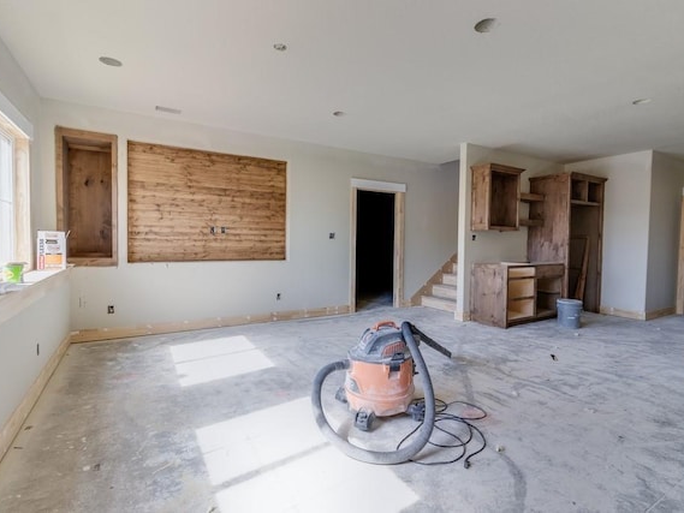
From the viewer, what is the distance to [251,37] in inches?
102

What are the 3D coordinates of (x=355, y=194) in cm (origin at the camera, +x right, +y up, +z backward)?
(22, 102, -591)

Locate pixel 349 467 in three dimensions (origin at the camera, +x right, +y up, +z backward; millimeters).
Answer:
(39, -1116, -1913)

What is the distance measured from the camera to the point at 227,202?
4962mm

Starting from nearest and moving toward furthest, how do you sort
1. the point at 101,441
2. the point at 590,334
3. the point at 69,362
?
the point at 101,441, the point at 69,362, the point at 590,334

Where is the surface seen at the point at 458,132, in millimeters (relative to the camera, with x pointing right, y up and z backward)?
(1556, 1650, -4808)

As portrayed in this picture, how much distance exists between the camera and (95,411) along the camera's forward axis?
8.38 ft

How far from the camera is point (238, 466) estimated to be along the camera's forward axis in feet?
6.34

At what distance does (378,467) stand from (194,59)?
3.18 meters

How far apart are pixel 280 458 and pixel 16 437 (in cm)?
165

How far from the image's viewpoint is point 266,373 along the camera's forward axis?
10.8ft

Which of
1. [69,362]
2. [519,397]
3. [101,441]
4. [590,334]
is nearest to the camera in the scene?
[101,441]

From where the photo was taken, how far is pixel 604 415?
2.49m

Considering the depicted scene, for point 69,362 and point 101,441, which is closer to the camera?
point 101,441

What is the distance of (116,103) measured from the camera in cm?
399

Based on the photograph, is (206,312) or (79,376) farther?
(206,312)

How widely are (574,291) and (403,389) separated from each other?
17.6ft

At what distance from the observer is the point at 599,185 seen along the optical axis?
6.02 m

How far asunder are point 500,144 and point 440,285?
2615 mm

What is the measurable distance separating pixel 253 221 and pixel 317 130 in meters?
1.54

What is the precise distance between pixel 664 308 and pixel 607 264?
1.12 m

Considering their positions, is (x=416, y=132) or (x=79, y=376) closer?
(x=79, y=376)

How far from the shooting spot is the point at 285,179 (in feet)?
17.5
